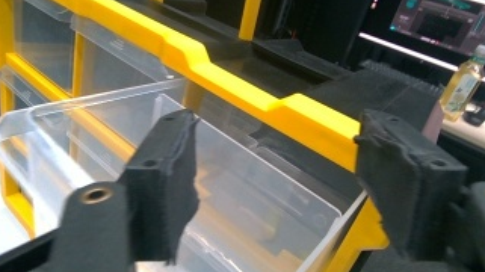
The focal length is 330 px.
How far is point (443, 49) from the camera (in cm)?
134.9
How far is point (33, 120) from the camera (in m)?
0.129
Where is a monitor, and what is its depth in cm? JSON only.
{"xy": [438, 11], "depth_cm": 134.4}
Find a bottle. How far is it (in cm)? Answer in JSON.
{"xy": [464, 83], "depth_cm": 99.6}
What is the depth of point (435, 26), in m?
1.356
